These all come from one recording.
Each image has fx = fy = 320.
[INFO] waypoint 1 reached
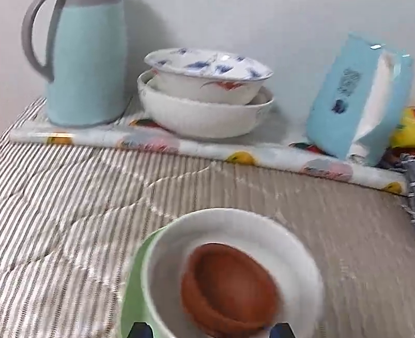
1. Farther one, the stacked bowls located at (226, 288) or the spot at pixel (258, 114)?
spot at pixel (258, 114)
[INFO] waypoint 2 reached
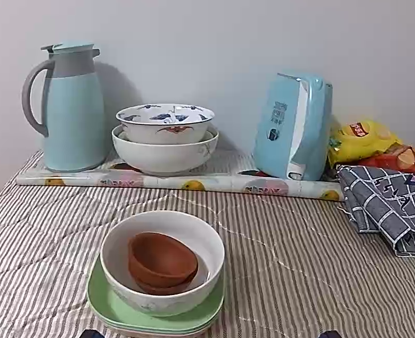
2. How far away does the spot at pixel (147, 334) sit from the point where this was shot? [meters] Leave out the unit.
0.267
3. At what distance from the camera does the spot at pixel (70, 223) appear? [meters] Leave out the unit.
0.442
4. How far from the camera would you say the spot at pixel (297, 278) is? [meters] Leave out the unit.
0.380
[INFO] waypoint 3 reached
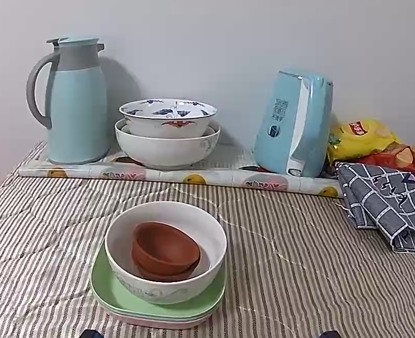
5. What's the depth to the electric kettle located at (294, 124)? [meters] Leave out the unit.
0.562
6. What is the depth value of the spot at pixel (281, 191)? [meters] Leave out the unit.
0.566
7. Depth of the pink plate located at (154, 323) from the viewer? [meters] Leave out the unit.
0.280
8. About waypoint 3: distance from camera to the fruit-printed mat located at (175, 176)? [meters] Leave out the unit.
0.543
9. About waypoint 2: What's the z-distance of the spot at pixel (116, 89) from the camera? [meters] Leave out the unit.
0.657
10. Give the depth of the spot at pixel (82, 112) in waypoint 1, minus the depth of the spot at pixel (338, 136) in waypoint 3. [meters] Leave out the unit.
-0.218
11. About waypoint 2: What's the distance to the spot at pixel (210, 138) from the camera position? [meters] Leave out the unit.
0.608
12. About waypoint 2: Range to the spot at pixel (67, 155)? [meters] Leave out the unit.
0.559
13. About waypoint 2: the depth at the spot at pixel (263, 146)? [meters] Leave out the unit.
0.605
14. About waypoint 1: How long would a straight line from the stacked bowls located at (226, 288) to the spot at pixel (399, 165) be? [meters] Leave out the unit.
0.418
